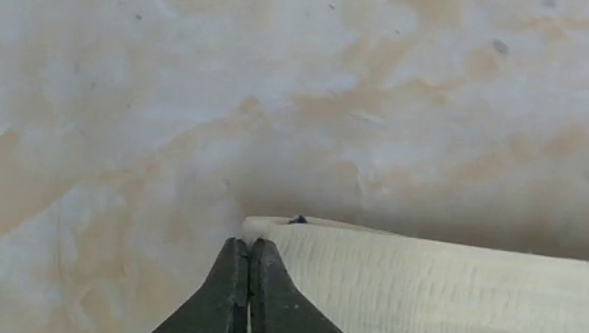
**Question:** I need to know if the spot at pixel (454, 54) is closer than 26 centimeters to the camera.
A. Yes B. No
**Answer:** A

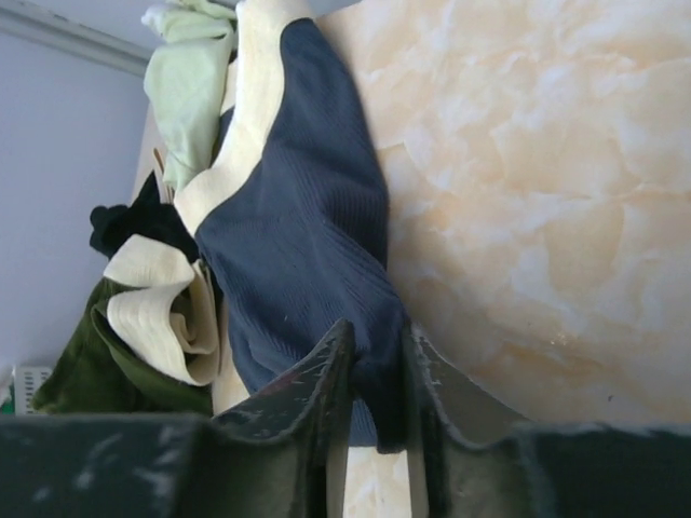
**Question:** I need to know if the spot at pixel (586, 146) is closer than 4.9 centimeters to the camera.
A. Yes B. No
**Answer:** B

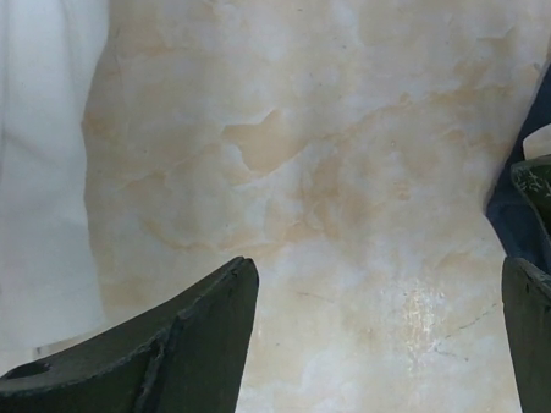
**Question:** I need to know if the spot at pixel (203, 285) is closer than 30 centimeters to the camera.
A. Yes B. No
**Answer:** A

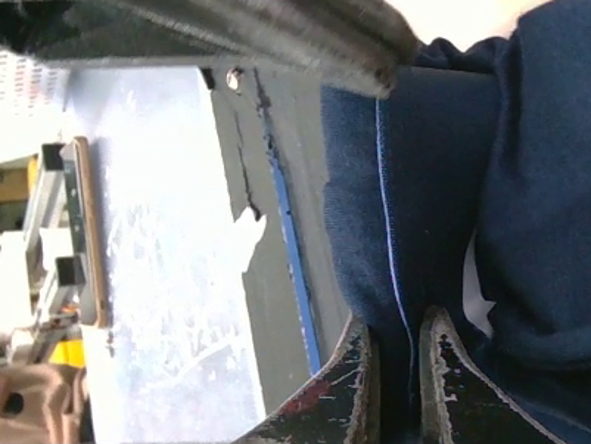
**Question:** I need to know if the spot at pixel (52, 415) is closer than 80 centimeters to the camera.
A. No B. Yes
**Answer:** A

